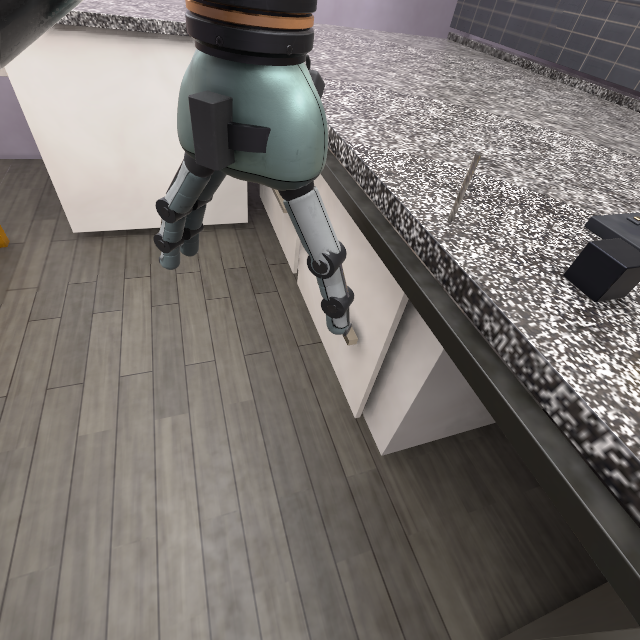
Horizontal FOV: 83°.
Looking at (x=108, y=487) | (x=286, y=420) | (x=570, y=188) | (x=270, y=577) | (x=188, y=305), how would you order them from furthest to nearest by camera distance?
(x=188, y=305) > (x=286, y=420) > (x=108, y=487) > (x=270, y=577) > (x=570, y=188)

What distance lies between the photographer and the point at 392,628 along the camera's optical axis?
2.906ft

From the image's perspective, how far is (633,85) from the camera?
1.204 meters

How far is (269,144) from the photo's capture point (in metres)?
0.180

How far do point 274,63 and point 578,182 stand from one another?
2.379ft

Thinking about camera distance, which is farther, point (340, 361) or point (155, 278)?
point (155, 278)

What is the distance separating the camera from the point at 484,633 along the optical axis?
35.51 inches

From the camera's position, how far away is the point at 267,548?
3.181 ft

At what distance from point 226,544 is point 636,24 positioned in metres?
2.041

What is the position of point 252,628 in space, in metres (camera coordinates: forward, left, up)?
(0.853, 0.161, -0.734)

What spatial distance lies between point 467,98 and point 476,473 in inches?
45.76

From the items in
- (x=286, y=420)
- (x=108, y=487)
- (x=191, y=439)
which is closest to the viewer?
(x=108, y=487)

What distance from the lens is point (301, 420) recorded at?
49.08 inches

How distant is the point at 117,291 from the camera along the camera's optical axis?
1.564 meters

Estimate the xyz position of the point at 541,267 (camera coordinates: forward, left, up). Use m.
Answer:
(0.443, -0.274, 0.065)

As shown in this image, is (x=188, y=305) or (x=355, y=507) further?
(x=188, y=305)

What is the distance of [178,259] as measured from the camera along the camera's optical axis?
292 millimetres

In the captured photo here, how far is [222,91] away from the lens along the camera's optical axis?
0.169 meters

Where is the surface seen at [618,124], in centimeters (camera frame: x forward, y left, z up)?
(104.3, -86.9, 56.9)

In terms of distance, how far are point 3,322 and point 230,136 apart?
167.6 cm

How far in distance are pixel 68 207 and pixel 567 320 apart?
77.30 inches

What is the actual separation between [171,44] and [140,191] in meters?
0.620

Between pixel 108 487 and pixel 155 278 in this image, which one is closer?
pixel 108 487
